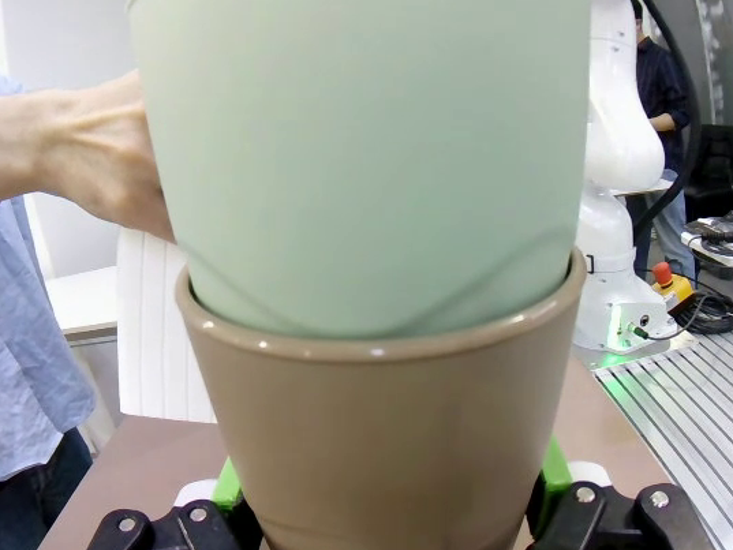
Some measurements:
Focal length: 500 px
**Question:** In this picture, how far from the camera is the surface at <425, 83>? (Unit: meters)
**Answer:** 0.057 m

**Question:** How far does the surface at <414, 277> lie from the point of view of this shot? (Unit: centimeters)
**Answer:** 6.7 cm

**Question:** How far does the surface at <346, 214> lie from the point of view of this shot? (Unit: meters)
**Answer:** 0.063 m

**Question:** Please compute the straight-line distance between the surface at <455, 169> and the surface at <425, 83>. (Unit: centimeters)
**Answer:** 1.2 cm

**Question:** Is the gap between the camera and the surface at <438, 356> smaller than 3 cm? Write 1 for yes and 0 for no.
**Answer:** 0

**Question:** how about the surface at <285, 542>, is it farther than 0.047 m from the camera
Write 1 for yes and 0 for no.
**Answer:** 1

